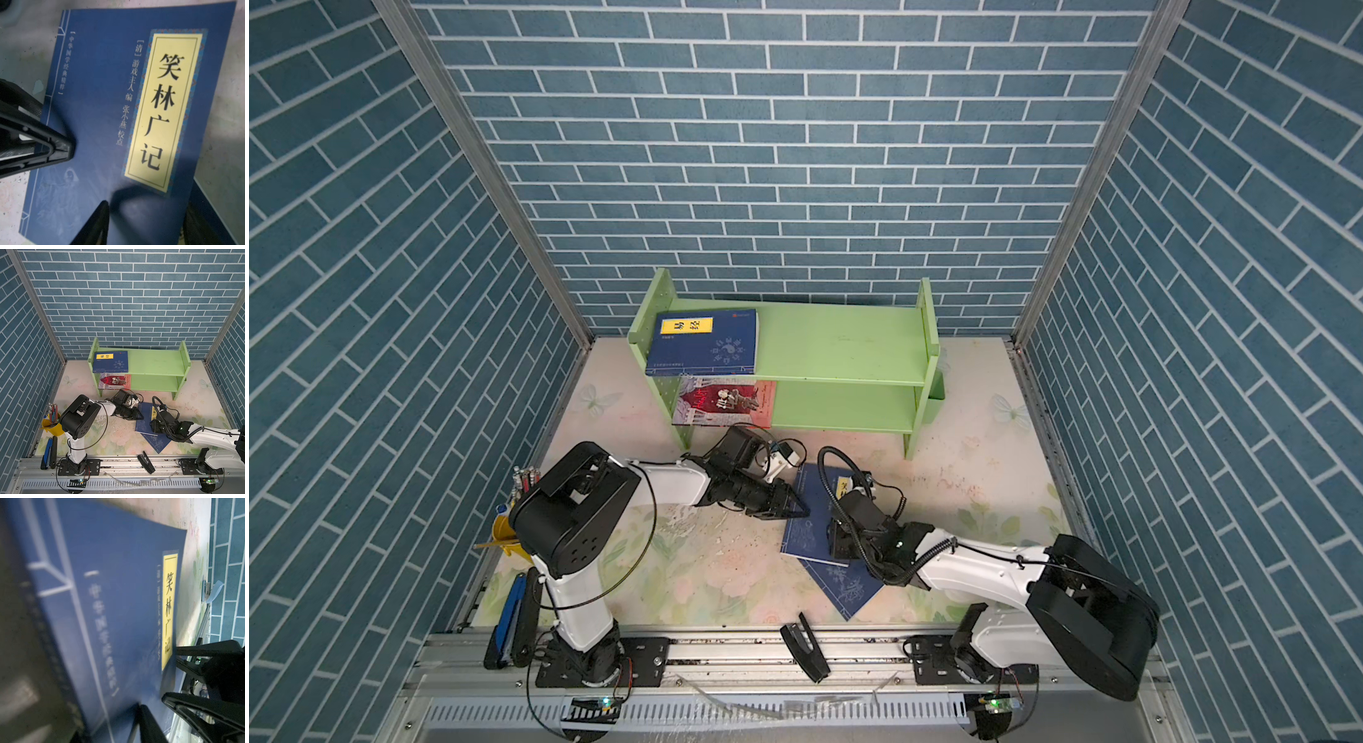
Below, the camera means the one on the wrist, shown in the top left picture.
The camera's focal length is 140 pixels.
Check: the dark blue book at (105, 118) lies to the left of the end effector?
yes

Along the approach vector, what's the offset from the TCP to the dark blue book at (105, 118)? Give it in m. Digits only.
0.034

